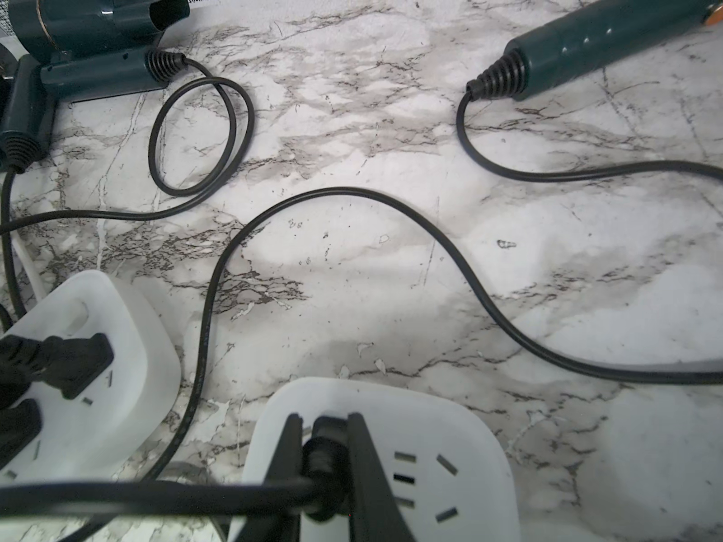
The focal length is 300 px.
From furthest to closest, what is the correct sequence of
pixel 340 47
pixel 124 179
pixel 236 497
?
pixel 340 47 → pixel 124 179 → pixel 236 497

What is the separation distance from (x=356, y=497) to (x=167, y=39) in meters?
0.398

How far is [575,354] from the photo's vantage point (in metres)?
0.145

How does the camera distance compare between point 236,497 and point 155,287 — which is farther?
point 155,287

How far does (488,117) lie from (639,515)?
19.0 centimetres

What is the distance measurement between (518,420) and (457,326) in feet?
0.139

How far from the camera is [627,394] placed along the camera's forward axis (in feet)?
0.454

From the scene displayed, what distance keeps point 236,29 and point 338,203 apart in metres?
0.223

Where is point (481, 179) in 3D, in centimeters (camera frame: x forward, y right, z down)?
(18.3, 6.8, -5.0)

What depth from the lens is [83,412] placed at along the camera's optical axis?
127 mm

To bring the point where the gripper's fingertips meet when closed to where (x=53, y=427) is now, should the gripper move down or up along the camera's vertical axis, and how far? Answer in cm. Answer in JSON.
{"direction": "down", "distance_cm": 1.9}

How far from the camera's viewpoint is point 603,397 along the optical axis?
13.9cm

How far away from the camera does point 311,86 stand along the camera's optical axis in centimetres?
23.0

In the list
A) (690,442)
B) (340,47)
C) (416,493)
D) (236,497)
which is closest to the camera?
(236,497)

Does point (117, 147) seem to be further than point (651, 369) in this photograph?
Yes

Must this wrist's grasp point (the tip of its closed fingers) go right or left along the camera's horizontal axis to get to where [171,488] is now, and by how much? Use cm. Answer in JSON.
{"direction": "left", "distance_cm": 2.2}

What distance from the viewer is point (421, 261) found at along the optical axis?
0.553 ft

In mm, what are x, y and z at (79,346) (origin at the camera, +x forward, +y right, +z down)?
(127, -131, 32)

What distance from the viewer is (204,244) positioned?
188mm

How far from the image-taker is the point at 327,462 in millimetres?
80

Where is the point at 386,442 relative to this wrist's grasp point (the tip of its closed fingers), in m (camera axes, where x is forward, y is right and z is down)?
(0.006, 0.017, 0.004)

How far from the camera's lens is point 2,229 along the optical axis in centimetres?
19.8

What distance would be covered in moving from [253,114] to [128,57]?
140 millimetres

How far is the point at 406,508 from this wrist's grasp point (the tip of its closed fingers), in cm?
3.1

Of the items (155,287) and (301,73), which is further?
(301,73)

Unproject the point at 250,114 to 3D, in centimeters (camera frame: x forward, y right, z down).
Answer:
(21.8, -8.5, -11.1)

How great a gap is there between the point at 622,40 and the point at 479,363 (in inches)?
7.40
